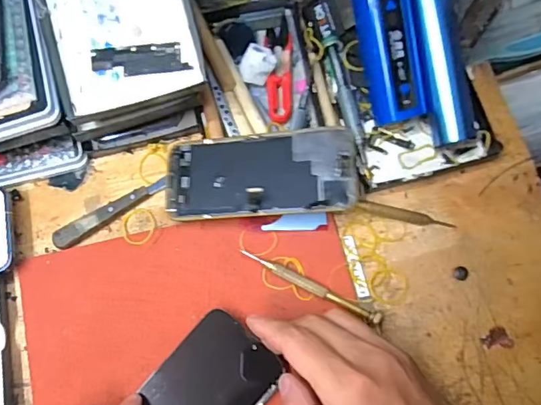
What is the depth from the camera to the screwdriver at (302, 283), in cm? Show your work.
Edges: (241, 251), (381, 322)
Real size across the line of sight ≈ 11.8 cm
Size in the image = √((381 − 241)² + (322 − 251)²) = 157 px
Focal length ≈ 470 px
Distance = focal length × real size / size in the image = 470 × 11.8 / 157 = 35.3 cm
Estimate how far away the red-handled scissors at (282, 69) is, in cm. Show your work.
Edges: (283, 21), (283, 125)
Real size across the line of sight ≈ 8.8 cm
Size in the image = 125 − 21 = 104 px
Distance = focal length × real size / size in the image = 470 × 8.8 / 104 = 39.8 cm
